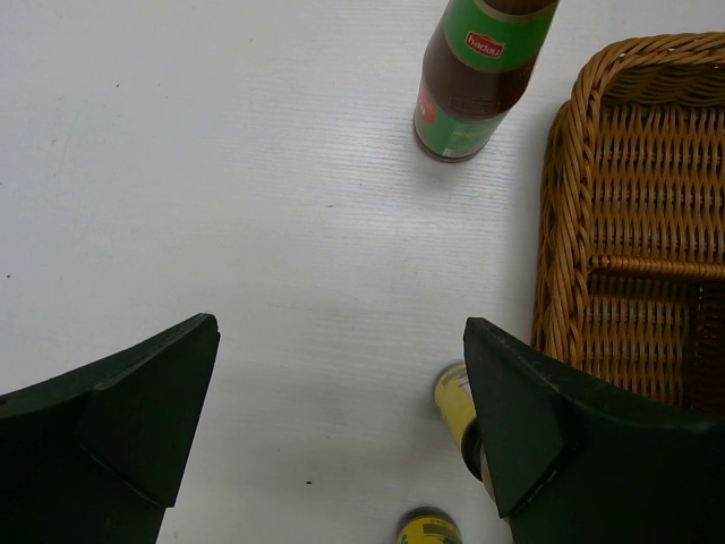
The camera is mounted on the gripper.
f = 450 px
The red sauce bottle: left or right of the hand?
right
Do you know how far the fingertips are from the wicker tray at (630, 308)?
~9.2 in
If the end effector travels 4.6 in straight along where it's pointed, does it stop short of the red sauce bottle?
no
